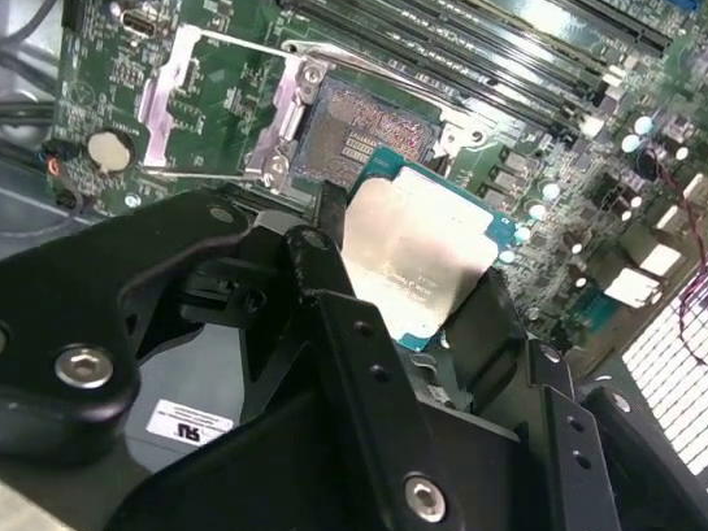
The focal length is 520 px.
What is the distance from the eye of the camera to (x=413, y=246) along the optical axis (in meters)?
0.14

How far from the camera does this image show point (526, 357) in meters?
0.11

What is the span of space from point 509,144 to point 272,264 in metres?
0.18

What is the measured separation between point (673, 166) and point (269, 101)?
0.654ft

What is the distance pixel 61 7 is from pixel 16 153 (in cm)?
8.4

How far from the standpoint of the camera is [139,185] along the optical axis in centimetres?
27.0

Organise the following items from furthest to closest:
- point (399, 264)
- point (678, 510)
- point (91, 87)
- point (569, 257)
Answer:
point (569, 257) > point (91, 87) > point (399, 264) > point (678, 510)

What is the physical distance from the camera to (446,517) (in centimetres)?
6.0

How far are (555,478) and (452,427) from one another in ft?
0.06

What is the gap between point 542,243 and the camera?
0.27 metres

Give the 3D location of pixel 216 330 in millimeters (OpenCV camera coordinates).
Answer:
(-66, 31, 249)

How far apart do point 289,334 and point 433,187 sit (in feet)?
0.20

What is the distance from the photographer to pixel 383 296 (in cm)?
14.9

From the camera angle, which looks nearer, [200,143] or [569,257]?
[200,143]

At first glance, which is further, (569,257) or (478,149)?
(569,257)

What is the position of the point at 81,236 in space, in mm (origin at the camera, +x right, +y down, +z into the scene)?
(-42, -4, 81)

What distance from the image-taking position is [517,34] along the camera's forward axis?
222 millimetres

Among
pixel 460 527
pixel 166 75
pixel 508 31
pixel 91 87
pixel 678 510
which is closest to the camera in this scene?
pixel 460 527

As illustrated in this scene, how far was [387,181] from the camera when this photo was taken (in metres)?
0.13

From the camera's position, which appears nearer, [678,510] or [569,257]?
[678,510]

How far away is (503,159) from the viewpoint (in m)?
0.25

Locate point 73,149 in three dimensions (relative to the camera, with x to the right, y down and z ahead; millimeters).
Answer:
(-138, -57, 257)

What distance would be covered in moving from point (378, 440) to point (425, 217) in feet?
0.26
